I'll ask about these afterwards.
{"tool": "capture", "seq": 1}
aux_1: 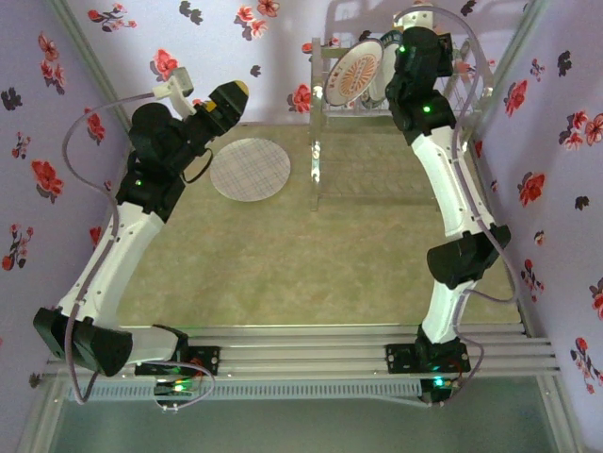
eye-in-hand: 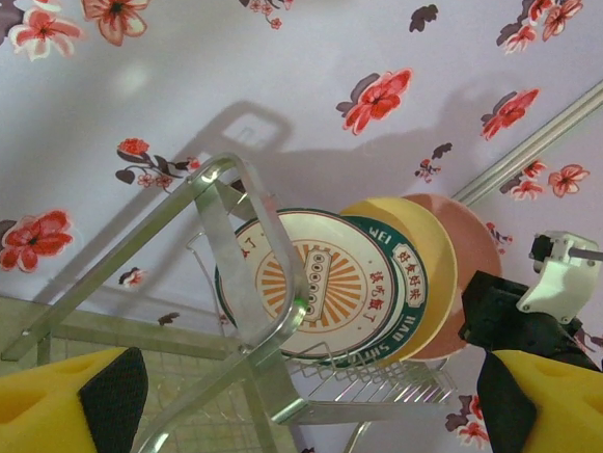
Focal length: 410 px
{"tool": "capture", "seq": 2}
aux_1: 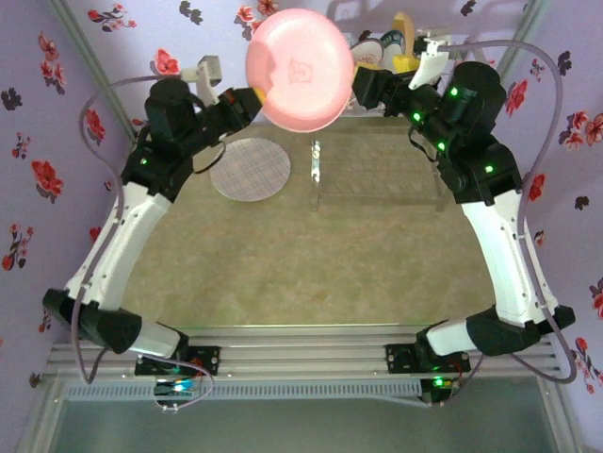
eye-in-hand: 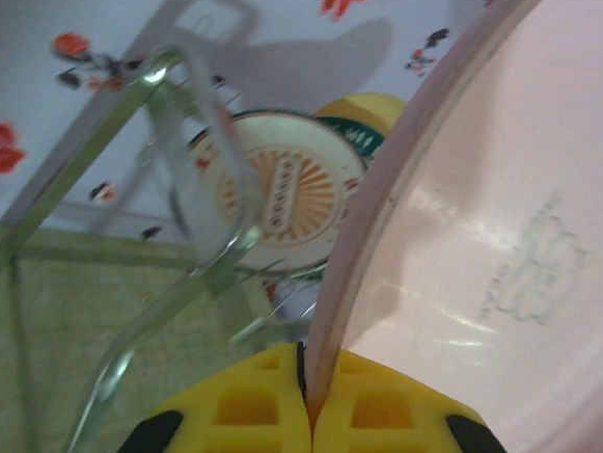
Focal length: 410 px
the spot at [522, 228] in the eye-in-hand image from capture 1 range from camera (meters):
0.77
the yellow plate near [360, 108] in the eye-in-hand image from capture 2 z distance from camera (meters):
0.44
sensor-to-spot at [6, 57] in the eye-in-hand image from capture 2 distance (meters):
0.40
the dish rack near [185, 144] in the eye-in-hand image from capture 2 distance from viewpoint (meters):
0.33
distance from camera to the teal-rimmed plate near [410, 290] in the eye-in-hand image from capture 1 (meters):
0.44
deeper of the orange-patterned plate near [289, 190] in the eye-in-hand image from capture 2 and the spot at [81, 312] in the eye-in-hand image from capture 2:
spot at [81, 312] in the eye-in-hand image from capture 2
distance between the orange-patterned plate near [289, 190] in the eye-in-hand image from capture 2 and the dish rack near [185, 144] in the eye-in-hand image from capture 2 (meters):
0.10
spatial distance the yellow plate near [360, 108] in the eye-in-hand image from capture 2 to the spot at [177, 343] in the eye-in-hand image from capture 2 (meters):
0.47
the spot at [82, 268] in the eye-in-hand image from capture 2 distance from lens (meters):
0.61
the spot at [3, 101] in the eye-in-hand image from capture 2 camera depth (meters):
0.43
